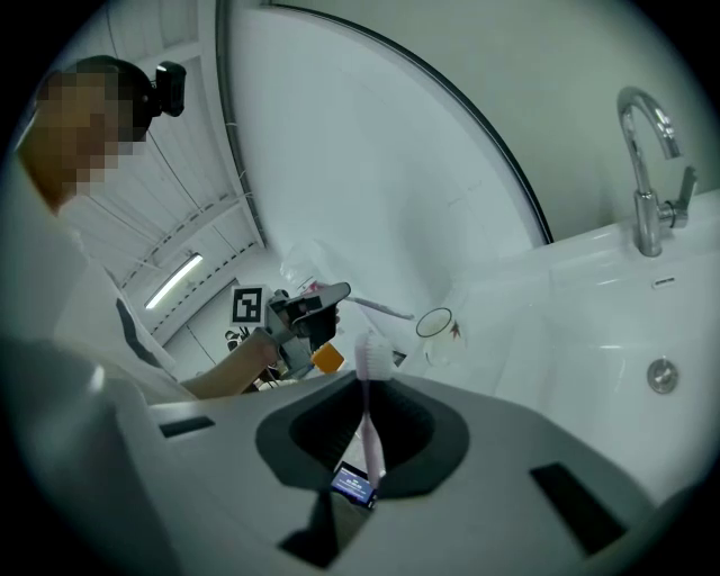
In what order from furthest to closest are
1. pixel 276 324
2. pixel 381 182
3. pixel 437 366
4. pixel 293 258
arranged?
1. pixel 293 258
2. pixel 381 182
3. pixel 437 366
4. pixel 276 324

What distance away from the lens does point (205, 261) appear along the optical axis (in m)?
2.593

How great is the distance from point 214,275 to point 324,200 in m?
4.034

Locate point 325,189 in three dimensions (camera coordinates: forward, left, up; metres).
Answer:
(0.749, 0.182, 0.471)

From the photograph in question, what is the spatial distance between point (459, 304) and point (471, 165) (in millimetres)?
348

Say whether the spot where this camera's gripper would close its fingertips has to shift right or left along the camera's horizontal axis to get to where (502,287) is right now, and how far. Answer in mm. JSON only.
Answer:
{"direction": "right", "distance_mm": 352}

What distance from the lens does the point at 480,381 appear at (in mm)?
231

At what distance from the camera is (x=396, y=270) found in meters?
0.767

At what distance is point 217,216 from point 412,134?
2.593 metres

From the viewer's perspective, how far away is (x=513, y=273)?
0.333m

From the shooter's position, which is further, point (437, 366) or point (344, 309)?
point (344, 309)

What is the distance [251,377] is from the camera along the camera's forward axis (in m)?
0.237

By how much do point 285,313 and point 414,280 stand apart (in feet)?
1.911

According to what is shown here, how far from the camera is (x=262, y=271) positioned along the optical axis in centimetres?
352.6

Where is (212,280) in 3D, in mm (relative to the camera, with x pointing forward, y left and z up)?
(3183, 3509, 139)

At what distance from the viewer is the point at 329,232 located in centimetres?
101.4

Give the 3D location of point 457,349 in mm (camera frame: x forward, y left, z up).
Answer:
(285, -177, -118)

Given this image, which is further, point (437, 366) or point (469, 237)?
point (469, 237)

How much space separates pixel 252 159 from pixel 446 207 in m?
1.733

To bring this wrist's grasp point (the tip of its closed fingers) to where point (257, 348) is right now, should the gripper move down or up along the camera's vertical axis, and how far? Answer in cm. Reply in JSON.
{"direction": "down", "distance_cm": 4.7}

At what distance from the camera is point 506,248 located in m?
0.344

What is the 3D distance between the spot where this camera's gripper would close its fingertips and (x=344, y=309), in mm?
1233

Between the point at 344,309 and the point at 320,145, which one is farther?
the point at 344,309

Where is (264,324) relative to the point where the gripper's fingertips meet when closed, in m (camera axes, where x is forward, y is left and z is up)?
(0.111, 0.131, 0.000)

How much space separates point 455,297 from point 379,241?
395 mm

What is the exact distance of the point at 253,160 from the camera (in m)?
1.167

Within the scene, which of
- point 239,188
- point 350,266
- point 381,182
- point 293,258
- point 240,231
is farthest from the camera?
point 240,231
